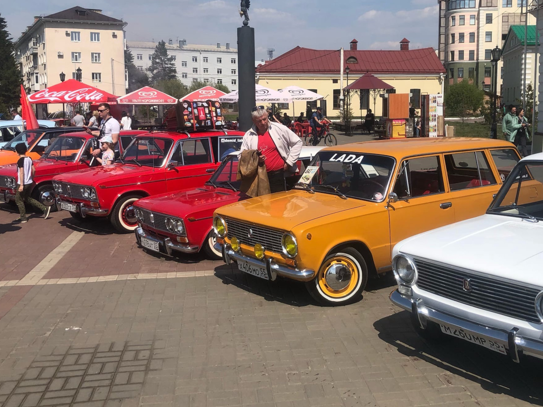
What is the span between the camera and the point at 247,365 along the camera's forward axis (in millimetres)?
4794

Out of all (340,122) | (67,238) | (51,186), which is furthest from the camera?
(340,122)

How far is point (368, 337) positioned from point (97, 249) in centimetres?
514

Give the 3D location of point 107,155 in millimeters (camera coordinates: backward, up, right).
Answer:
(-11131, 922, -3106)

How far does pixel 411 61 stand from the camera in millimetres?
47838

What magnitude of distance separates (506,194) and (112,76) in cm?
7783

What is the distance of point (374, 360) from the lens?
15.7 feet

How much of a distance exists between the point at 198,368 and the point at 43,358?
1.38 m

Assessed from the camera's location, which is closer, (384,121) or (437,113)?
(437,113)

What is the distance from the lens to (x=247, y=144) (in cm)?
801

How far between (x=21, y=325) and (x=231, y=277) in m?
2.40

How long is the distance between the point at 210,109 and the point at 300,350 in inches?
245

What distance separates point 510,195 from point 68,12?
261 feet

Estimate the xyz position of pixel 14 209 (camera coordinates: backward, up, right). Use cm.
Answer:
(-1258, -10, -542)

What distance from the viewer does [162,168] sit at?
9.79m

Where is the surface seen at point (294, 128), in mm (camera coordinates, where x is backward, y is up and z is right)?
(-27853, 3691, 1123)

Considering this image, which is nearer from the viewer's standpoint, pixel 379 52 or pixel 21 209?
pixel 21 209

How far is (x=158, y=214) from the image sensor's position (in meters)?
7.66

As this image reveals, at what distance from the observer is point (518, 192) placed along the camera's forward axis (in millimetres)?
5179

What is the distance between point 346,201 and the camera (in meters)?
6.29

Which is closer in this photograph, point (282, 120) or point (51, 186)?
point (51, 186)

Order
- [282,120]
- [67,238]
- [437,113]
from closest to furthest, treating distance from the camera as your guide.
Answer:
[67,238], [437,113], [282,120]

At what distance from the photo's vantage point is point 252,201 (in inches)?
271
